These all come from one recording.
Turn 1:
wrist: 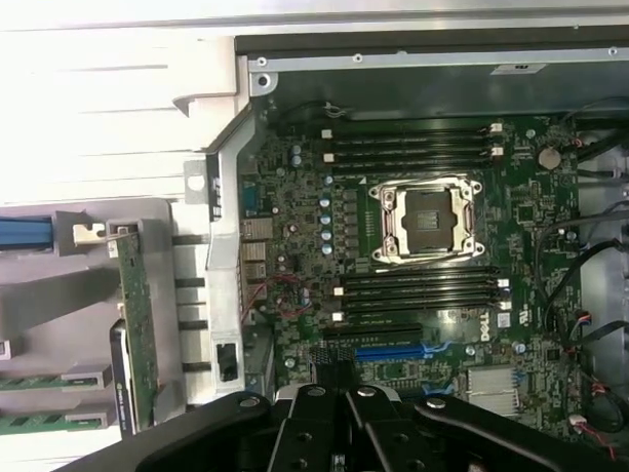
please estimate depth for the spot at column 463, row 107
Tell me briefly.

About 33.1 cm from the camera.

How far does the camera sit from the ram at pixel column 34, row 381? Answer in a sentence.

Its depth is about 35.6 cm.

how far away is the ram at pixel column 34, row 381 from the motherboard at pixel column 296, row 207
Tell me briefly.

Roughly 28.0 cm.

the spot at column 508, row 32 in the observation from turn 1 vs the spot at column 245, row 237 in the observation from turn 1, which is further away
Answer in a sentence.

The spot at column 245, row 237 in the observation from turn 1 is farther.

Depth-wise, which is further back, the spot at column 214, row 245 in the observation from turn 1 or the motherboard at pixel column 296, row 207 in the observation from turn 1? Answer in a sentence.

The motherboard at pixel column 296, row 207 in the observation from turn 1 is the farther one.

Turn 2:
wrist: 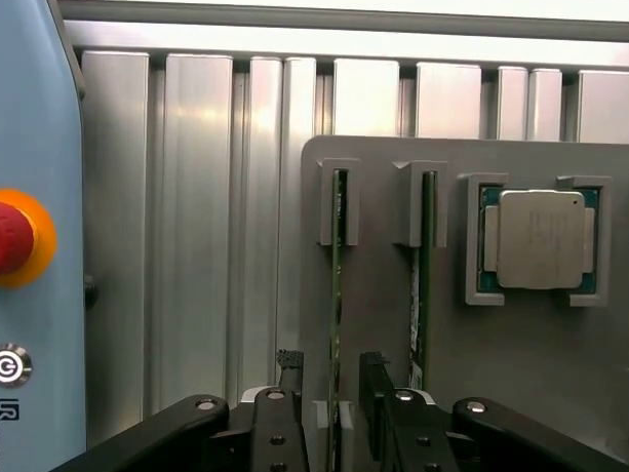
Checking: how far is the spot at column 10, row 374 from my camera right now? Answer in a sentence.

The camera is 15.5 cm from the spot at column 10, row 374.

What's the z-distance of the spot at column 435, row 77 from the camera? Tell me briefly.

Looks like 19.3 cm.

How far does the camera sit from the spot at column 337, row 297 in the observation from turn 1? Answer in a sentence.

The spot at column 337, row 297 in the observation from turn 1 sits about 34.7 cm away.

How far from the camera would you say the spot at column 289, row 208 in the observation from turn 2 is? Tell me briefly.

Close to 19.3 cm.

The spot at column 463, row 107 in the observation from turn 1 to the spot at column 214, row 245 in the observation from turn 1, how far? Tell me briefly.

23.7 cm or so.

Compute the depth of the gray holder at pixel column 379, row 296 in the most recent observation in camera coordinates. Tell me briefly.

Looks like 18.7 cm.

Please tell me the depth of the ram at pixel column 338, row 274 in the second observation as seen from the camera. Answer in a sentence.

It's roughly 17.2 cm from the lens.

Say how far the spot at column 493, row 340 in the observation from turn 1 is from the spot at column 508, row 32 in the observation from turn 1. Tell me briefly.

Around 26.4 cm.

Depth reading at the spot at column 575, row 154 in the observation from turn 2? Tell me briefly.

Maybe 18.9 cm.

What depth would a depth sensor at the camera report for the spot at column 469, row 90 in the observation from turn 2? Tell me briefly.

19.4 cm, roughly.

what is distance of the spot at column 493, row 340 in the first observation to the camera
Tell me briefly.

About 36.7 cm.

